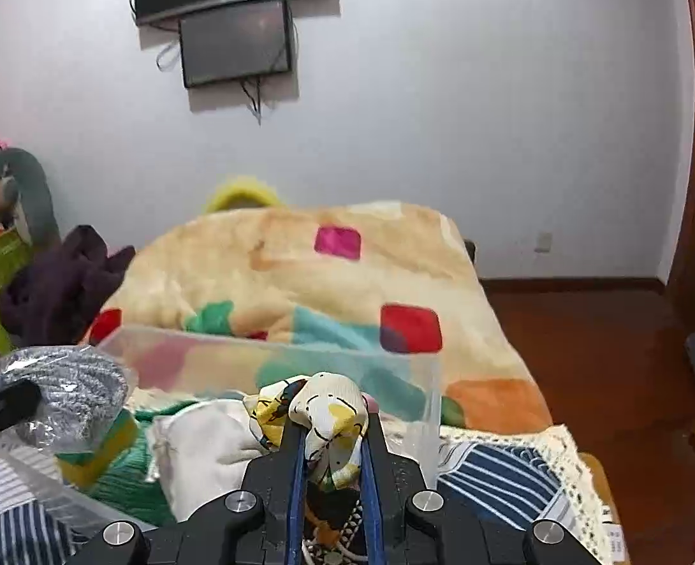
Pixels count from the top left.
hey which is further back, the box @ 275,355 or the steel wool @ 78,393 -> the box
Along the viewing direction, how far away is the spot at pixel 588,299? -> 165.9 cm
please estimate depth for the spot at pixel 404,319 -> 54.5 cm
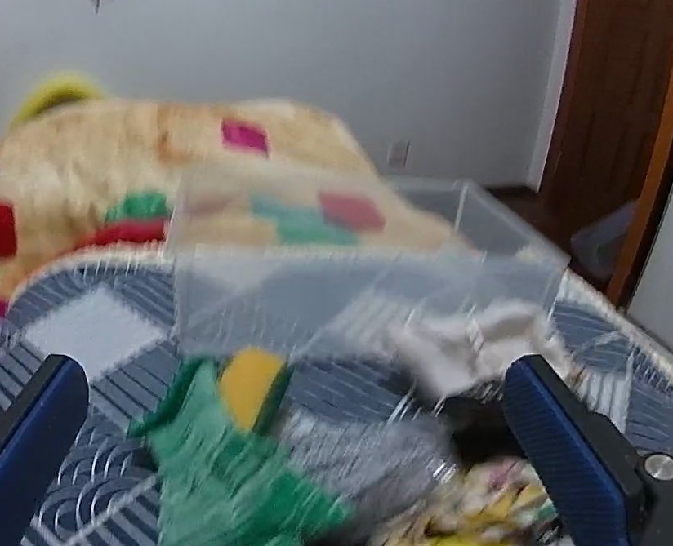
hey which is further back, the bed @ 68,515 or the spot at pixel 583,200 -> the spot at pixel 583,200
Along the viewing direction, how far away is the spot at pixel 102,57? -> 132.6 cm
please estimate depth for the spot at pixel 73,344 -> 28.2 cm
